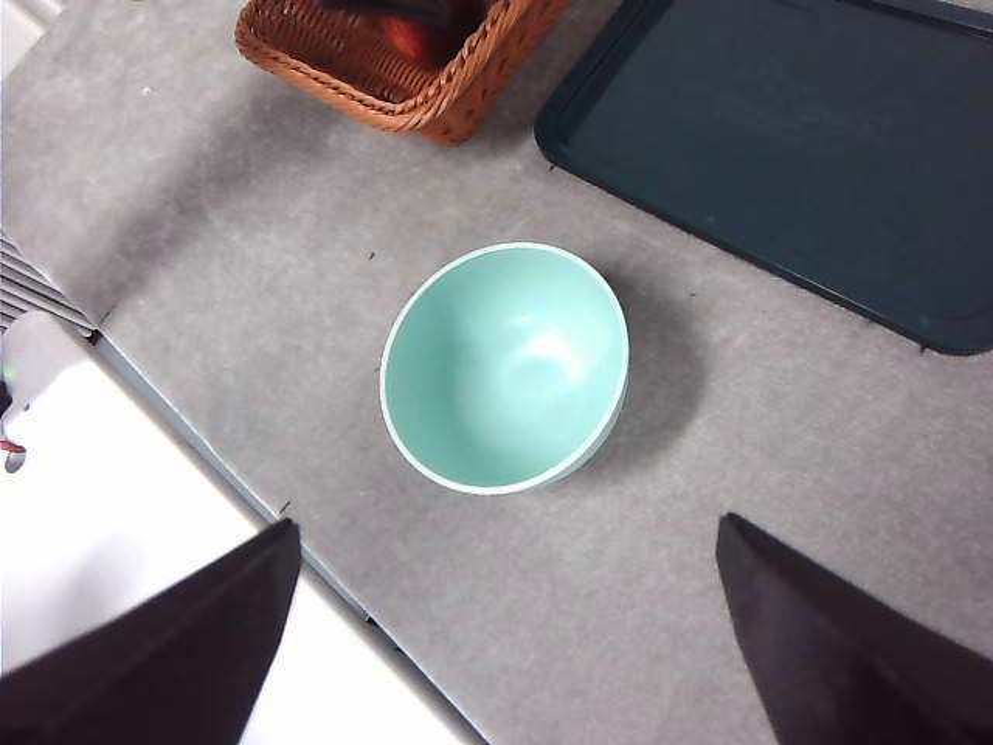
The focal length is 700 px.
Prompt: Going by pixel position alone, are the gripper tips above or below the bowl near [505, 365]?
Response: In the image, the gripper tips are below the bowl near [505, 365].

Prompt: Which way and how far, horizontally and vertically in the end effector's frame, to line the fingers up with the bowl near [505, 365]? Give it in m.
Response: The alignment correction needed for the bowl near [505, 365] in the gripper frame is 0.002 m left and 0.059 m down.

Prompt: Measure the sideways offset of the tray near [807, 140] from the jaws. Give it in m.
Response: My estimate is 0.151 m right.

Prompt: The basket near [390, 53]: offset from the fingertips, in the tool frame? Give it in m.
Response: The gripper should go 0.081 m left, 0.100 m up and 0.420 m forward.

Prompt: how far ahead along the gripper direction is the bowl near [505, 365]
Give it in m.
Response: The bowl near [505, 365] is 0.241 m ahead.

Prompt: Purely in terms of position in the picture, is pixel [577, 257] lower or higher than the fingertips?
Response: Pixel [577, 257] is higher in the picture.

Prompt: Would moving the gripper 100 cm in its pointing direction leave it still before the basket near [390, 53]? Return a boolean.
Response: False

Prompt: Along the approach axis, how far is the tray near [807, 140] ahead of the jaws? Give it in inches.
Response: Around 10.6 in forward.

